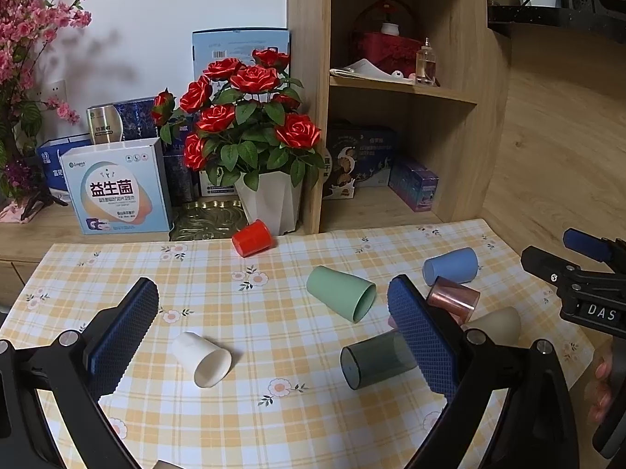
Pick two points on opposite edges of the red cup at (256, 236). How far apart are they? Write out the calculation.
True span ≈ 7.7 cm
Opposite edges: (234, 248), (269, 230)
Span in pixels = √((269 - 234)² + (248 - 230)²) = 39 px
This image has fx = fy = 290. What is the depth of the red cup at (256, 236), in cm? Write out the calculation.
Distance from the camera = focal length × true span / span in pixels = 290 × 7.7 / 39 = 57.3 cm
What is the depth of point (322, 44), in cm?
46.0
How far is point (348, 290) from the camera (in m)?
0.408
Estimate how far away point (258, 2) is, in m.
0.714
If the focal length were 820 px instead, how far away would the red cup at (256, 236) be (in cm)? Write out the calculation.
Distance from the camera = focal length × true span / span in pixels = 820 × 7.7 / 39 = 161.9 cm
